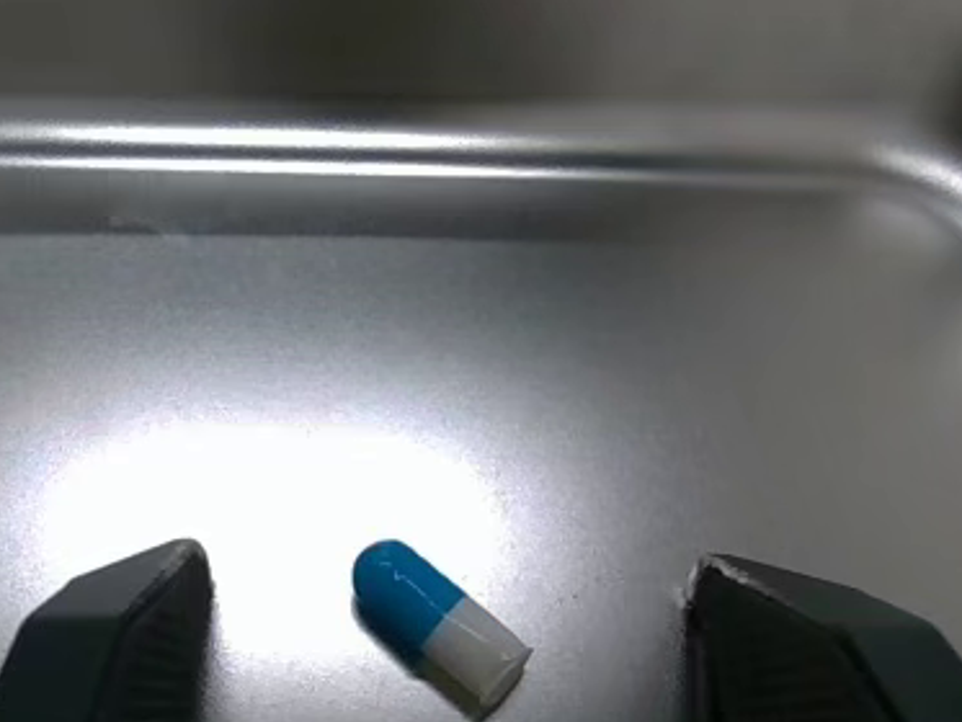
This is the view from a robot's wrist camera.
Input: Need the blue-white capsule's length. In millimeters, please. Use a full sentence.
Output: Physically, the blue-white capsule is about 20mm in length.
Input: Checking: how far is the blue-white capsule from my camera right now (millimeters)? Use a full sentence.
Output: The camera sees the blue-white capsule at a depth of 101mm.
